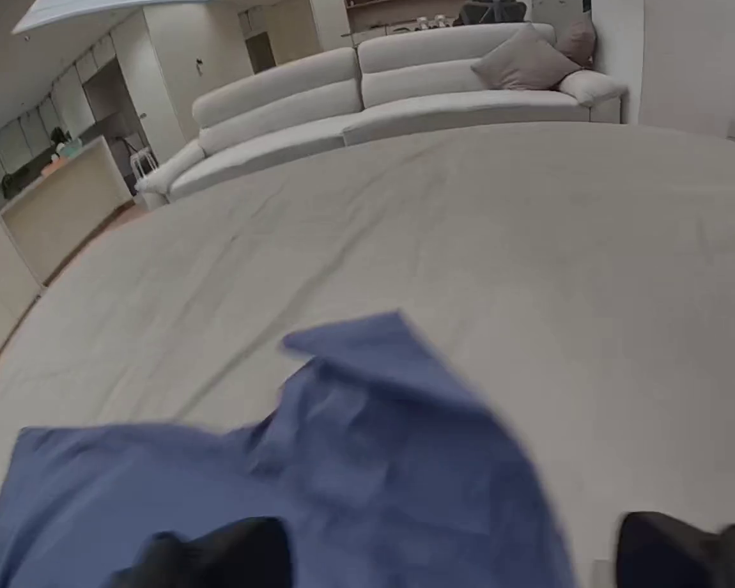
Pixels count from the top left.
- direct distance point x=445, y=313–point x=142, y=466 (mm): 283
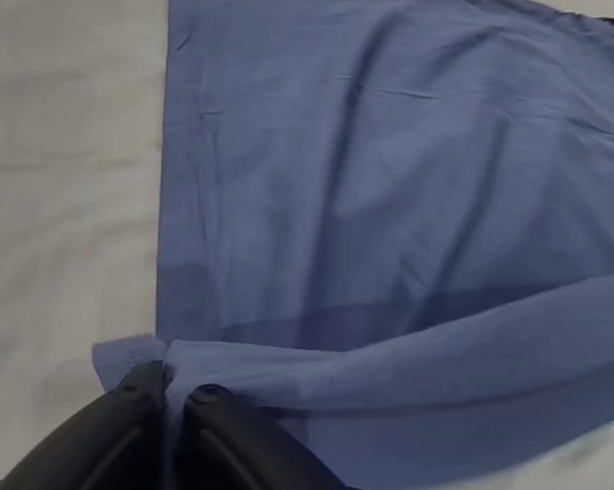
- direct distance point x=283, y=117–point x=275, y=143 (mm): 22
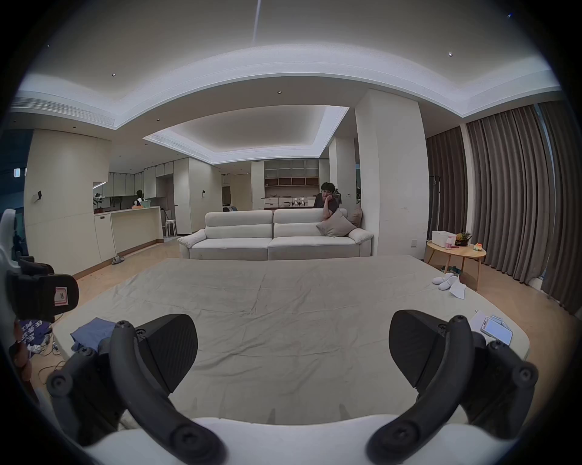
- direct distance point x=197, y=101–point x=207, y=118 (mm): 1097
